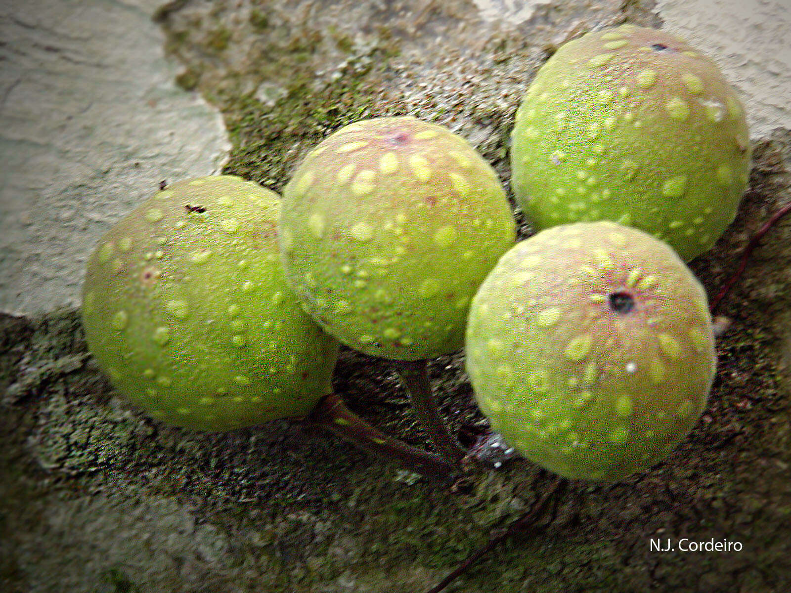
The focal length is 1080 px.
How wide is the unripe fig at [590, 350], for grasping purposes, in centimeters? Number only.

3.2

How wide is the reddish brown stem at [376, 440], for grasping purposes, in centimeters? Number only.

0.4

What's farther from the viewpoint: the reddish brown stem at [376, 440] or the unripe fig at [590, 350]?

reddish brown stem

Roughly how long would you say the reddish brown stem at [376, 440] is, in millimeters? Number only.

25

